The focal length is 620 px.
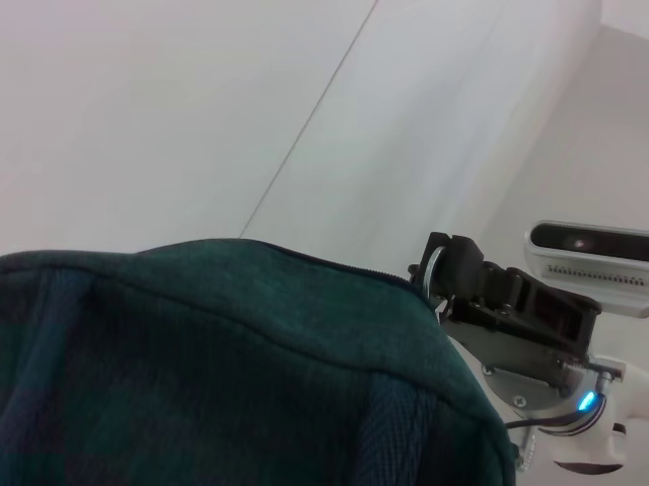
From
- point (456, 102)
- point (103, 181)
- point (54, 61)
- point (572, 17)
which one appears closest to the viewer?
point (54, 61)

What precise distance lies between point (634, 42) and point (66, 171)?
1868 millimetres

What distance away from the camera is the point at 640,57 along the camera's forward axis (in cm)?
183.4

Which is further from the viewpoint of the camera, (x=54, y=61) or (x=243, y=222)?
(x=243, y=222)

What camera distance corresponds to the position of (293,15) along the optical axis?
1.940 ft

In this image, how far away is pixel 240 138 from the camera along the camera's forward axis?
61.3 cm

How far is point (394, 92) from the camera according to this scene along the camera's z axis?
32.87 inches

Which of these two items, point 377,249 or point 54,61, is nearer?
point 54,61

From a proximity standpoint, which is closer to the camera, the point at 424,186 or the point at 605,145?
the point at 424,186

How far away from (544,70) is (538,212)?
1.451 ft

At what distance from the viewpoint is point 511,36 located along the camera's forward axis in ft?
3.713

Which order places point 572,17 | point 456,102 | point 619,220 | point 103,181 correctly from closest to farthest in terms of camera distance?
point 103,181, point 456,102, point 572,17, point 619,220

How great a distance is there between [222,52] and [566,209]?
1.389m

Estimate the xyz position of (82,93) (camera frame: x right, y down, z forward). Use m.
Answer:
(-0.168, -0.109, 0.446)

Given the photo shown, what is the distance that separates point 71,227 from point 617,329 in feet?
4.798

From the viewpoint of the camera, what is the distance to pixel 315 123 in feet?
2.332

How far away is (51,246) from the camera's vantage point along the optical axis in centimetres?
49.0

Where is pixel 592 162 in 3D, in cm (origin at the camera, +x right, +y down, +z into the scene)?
(76.5, -23.3, 173.6)

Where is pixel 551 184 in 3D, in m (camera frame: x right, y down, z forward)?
(0.647, -0.170, 1.727)

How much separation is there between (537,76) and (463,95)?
41.6 cm

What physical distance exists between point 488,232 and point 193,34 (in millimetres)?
1333

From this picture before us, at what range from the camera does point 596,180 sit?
1717 millimetres

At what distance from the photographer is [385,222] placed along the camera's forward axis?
103.0 cm
